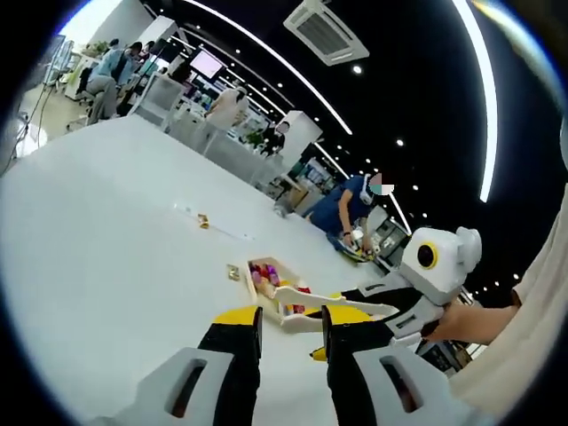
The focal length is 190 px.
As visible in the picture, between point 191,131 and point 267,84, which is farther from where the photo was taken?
point 267,84

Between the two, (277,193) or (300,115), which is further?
(300,115)

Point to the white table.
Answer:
(115, 231)

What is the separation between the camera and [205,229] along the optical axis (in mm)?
453

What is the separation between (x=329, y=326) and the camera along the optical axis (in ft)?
0.275

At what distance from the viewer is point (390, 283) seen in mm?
180

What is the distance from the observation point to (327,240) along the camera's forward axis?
1.372 meters

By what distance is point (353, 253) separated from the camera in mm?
1356

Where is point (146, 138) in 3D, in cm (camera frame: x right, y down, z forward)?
(-60.0, -33.9, 57.1)

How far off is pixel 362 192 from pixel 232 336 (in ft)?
5.411

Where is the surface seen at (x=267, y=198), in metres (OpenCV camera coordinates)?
(-0.133, -0.125, 1.172)

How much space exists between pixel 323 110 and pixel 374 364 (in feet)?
18.197

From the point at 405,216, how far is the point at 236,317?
20.672 feet

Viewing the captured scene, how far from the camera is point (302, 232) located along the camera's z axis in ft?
3.545

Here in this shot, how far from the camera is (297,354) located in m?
0.306

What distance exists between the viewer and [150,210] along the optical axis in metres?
0.337

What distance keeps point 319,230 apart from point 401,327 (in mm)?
1395

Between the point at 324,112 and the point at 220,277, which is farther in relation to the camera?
the point at 324,112
